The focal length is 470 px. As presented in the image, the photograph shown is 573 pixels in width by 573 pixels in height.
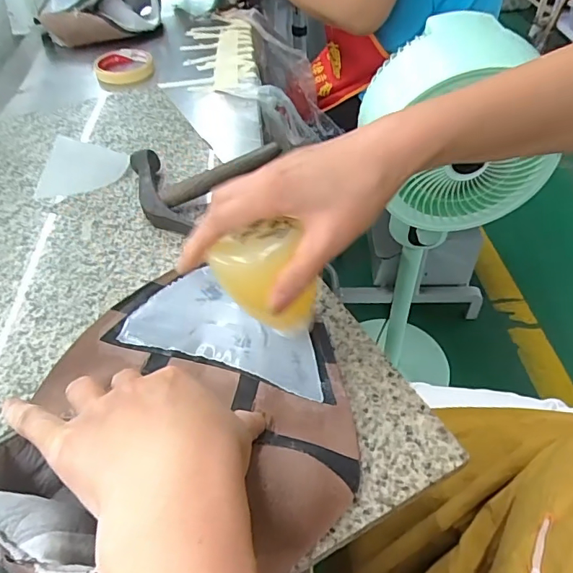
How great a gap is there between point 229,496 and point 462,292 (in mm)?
1214

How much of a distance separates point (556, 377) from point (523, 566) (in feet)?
3.67

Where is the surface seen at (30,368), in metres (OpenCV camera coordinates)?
(-0.180, 0.058, 0.333)

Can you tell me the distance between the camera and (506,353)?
1273 millimetres

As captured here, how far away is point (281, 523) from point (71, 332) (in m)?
0.22

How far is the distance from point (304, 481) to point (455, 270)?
3.666ft

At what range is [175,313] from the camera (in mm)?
348

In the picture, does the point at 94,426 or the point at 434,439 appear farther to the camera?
the point at 434,439

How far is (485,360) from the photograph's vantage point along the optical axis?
1274 mm

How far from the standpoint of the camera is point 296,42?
193.5 centimetres

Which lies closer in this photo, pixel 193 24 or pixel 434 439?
pixel 434 439

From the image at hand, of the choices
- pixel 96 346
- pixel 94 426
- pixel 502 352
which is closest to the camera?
pixel 94 426

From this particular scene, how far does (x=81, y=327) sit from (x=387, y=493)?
0.25 m

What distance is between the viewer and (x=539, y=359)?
124.2 cm

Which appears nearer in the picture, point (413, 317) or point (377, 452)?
point (377, 452)

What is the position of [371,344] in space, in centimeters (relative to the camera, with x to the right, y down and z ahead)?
(6.1, 4.2, 33.9)

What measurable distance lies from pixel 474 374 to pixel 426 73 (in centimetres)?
88.6

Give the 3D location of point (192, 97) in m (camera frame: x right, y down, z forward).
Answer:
(-0.132, -0.266, 0.664)

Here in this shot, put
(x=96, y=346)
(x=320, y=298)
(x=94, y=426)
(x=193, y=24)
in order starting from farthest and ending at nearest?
(x=193, y=24)
(x=320, y=298)
(x=96, y=346)
(x=94, y=426)

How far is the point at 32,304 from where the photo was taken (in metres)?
0.38

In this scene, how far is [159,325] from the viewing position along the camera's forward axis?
1.122 feet

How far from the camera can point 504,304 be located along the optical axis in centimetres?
134.9

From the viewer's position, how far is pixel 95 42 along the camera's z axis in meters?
0.77
